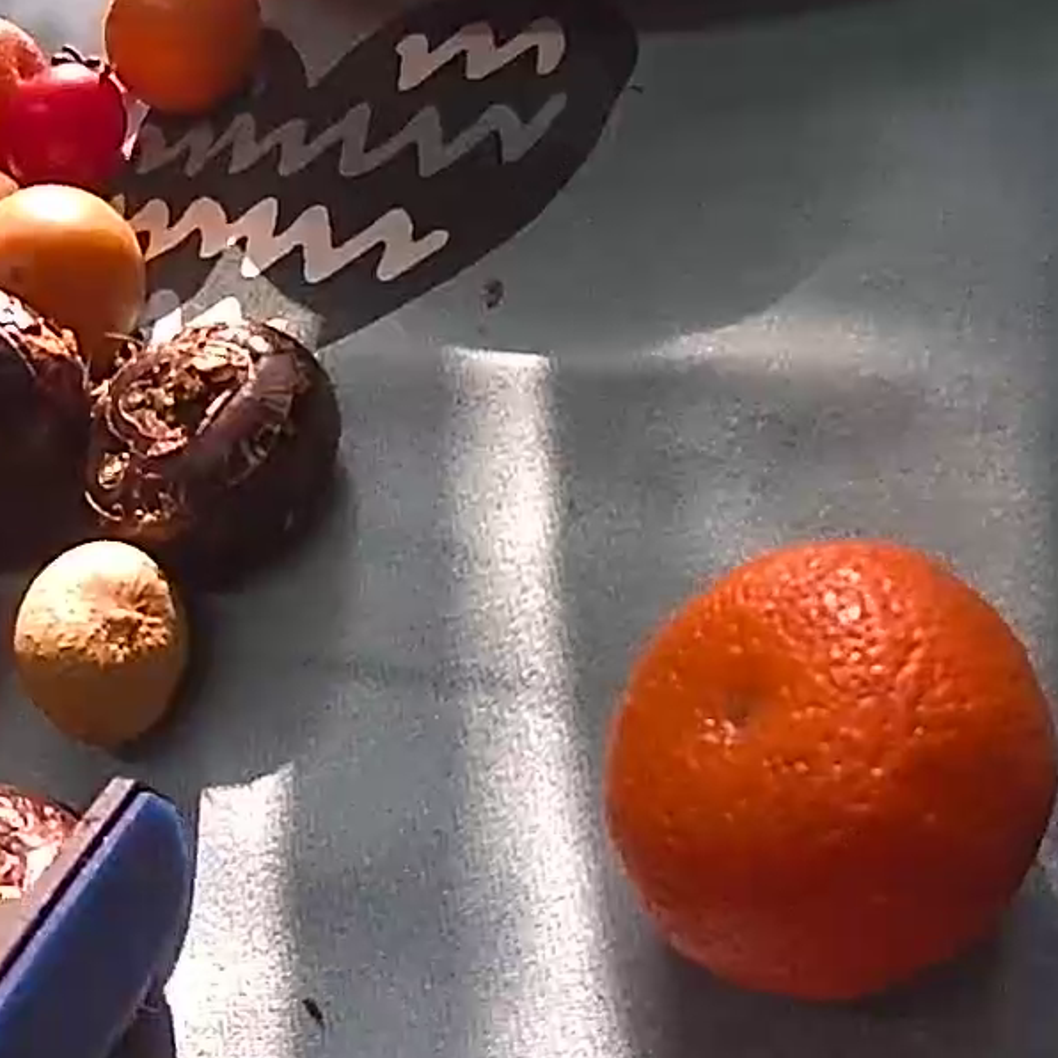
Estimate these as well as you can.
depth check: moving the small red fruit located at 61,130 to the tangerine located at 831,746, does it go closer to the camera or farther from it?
closer
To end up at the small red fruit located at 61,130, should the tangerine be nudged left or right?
left
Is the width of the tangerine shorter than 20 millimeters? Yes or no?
no
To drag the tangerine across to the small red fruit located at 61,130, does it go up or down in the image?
up
